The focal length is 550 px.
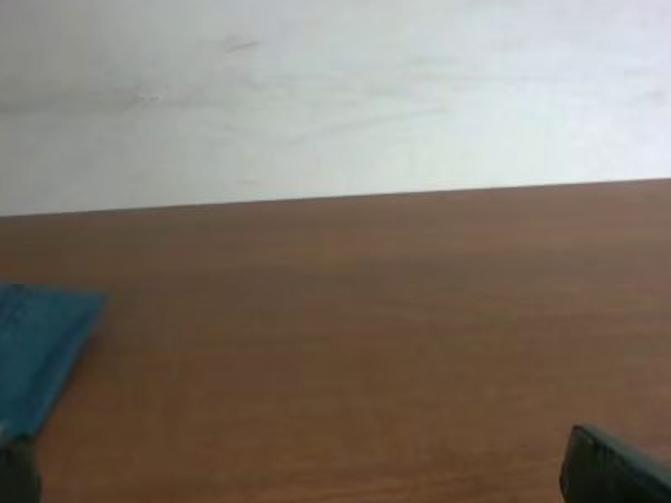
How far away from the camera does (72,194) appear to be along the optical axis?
60.1 cm

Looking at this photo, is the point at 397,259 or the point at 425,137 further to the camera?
the point at 425,137

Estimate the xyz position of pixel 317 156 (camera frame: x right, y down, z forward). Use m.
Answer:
(-0.022, -0.106, 0.608)

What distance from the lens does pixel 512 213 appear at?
0.59 metres

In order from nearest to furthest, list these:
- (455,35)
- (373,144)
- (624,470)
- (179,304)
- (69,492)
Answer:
(624,470) < (69,492) < (179,304) < (455,35) < (373,144)

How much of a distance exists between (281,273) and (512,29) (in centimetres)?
34.3

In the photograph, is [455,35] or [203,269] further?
[455,35]

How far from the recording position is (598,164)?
644 mm

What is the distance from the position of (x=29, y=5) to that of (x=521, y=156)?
0.54 m

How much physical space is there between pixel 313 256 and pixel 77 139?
294 millimetres

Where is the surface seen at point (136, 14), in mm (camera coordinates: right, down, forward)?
(-195, -232, 523)

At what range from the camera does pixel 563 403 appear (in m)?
0.34

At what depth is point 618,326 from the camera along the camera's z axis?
410 mm

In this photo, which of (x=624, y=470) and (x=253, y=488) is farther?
(x=253, y=488)

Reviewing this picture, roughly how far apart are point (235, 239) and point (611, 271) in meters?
0.34

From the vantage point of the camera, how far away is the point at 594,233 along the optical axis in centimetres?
54.0

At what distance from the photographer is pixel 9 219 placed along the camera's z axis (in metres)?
0.59

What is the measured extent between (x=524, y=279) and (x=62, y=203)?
1.632ft

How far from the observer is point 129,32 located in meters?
0.53

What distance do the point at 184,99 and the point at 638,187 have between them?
51.5 cm

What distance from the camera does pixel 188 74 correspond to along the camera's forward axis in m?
0.55

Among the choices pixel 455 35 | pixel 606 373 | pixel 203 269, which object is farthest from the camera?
pixel 455 35

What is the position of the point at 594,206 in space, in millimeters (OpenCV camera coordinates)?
(275, -48, 595)
